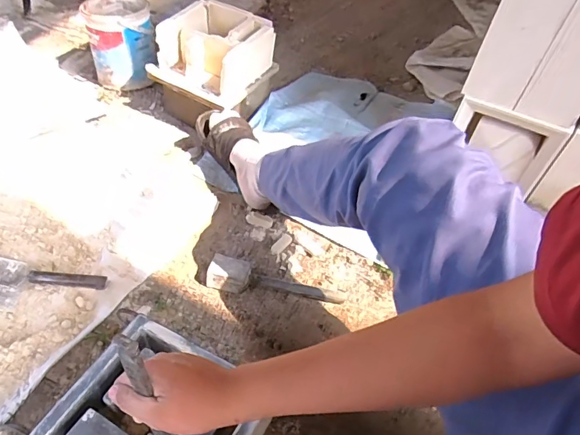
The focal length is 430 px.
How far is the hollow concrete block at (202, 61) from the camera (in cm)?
104.5
